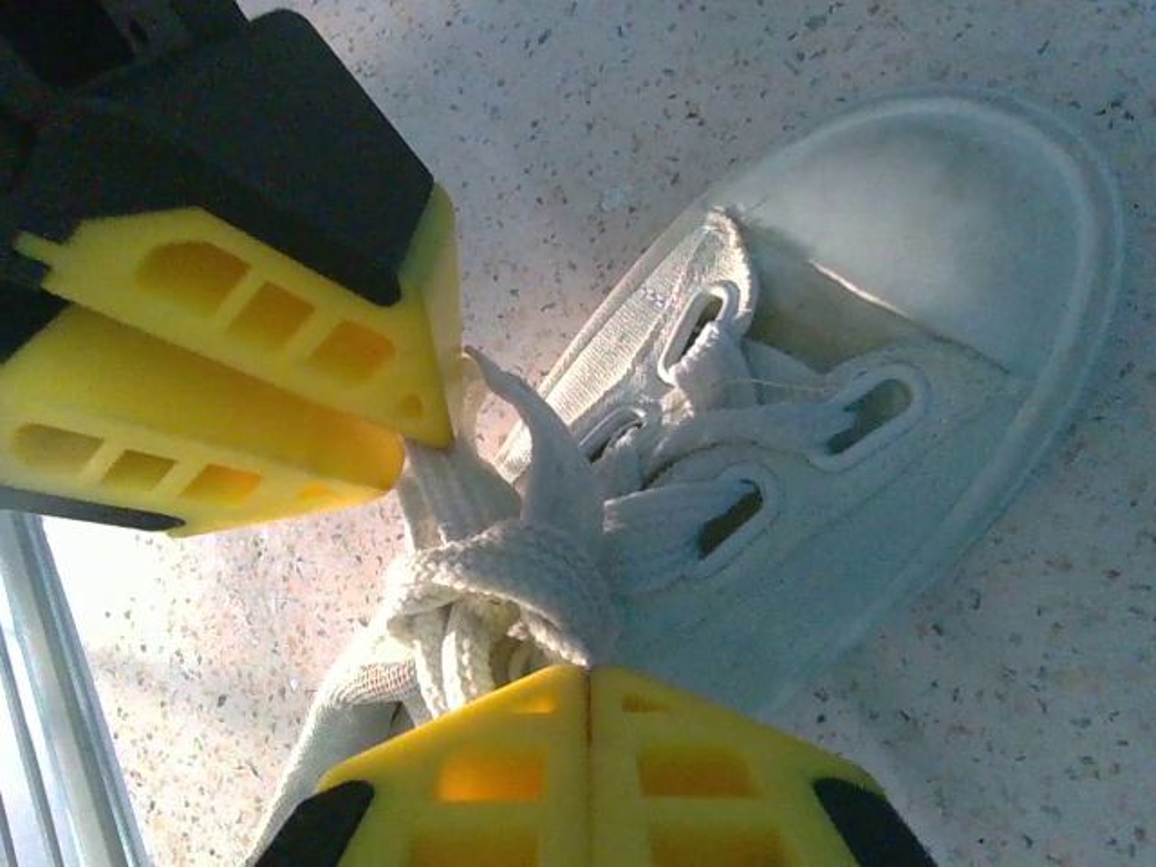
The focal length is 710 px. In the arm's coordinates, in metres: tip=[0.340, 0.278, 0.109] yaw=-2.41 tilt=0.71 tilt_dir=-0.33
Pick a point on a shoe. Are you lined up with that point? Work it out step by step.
Shoe: pixel (940, 342)
Spot straight below the gripper: (658, 667)
Error right in the image ≈ 0.048 m
Error up in the image ≈ 0.055 m
Image right, in the arm's axes = (cos(yaw), sin(yaw)) = (cos(-2.41), sin(-2.41)) = (-0.744, -0.668)
Image up, in the arm's axes = (-sin(yaw), cos(yaw)) = (0.668, -0.744)
Move = error right × image right + error up × image up = 0.048 × (-0.744, -0.668) + 0.055 × (0.668, -0.744) = (0.001, -0.073) m
New position = tip + move = (0.340, 0.278) + (0.001, -0.073) = (0.341, 0.205) m
Distance to move = √(0.001² + (-0.073)²) = 0.073 m
Lined up (within 0.02 m)? 0.073 ≥ 0.02, so no
